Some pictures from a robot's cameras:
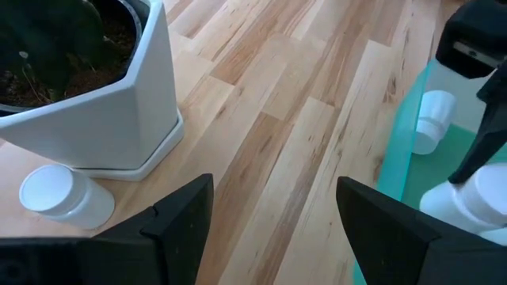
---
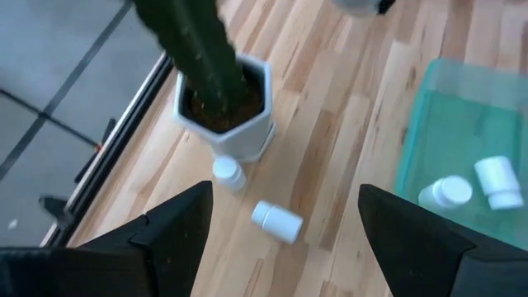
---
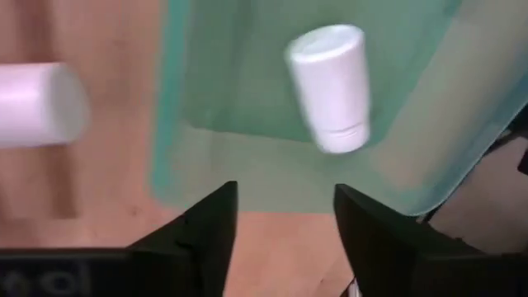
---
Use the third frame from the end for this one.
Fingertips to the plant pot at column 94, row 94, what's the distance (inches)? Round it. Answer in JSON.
{"value_in": 5}
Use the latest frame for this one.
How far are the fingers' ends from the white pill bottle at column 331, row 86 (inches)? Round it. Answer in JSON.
{"value_in": 3}
